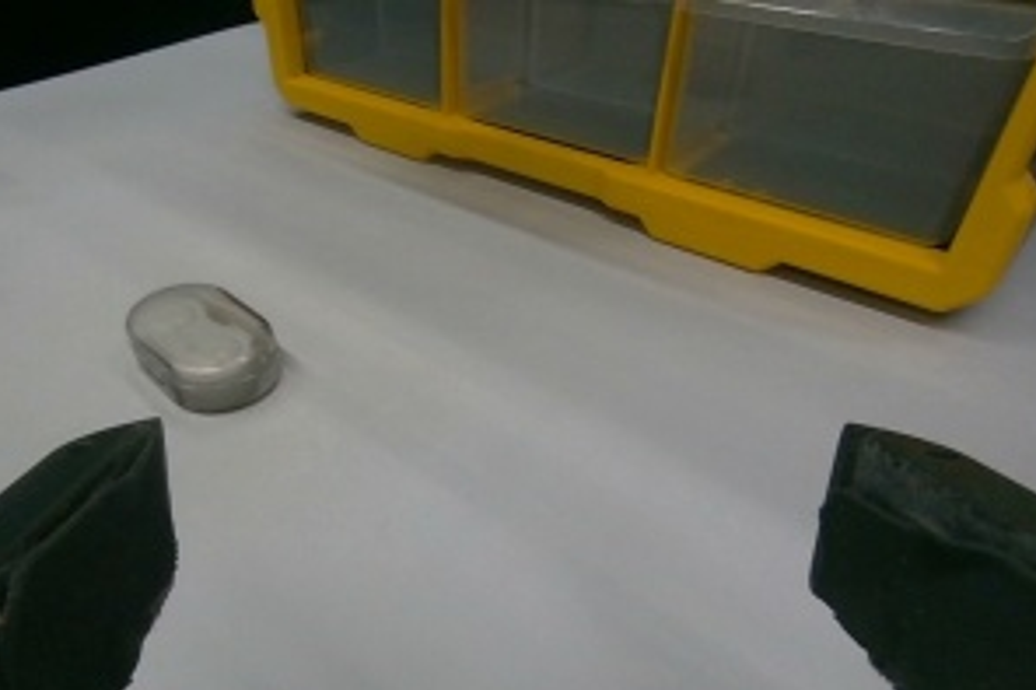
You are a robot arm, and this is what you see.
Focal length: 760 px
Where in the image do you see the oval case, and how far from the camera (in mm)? (204, 348), 260 mm
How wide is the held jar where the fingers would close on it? Not in frame.
